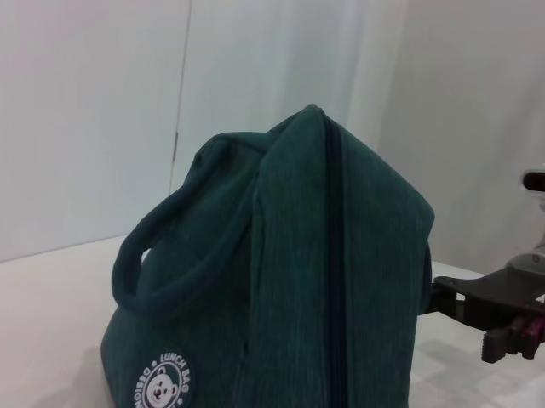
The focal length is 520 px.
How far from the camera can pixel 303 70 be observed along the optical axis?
1.037 metres

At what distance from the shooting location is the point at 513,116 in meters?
1.424

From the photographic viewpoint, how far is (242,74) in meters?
0.853

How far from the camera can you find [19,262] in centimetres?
56.4

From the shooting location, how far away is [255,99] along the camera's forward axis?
912 mm

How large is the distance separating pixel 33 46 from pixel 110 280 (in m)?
0.250

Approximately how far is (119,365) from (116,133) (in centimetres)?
37.8

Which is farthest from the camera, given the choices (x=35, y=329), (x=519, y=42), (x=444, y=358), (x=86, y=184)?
(x=519, y=42)

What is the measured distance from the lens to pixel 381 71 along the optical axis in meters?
1.443

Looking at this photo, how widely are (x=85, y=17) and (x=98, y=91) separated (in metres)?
0.082

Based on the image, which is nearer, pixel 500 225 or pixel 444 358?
pixel 444 358

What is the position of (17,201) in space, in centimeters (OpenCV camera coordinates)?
(-26.2, -0.5, 55.1)

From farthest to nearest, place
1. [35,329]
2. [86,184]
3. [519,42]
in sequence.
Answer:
[519,42]
[86,184]
[35,329]

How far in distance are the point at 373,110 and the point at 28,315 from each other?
3.891 feet

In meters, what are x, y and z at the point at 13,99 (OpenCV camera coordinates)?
(-0.250, -0.105, 0.515)

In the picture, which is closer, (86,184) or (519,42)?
(86,184)

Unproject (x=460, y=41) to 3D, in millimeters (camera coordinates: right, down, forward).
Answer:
(536, -461, 1457)

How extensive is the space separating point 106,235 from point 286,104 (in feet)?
1.576

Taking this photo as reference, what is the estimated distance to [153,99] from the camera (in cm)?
68.7

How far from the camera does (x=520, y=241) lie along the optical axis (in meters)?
1.439

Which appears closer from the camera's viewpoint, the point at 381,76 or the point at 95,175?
the point at 95,175

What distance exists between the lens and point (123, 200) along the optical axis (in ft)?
2.255

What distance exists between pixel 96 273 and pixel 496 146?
122.1cm
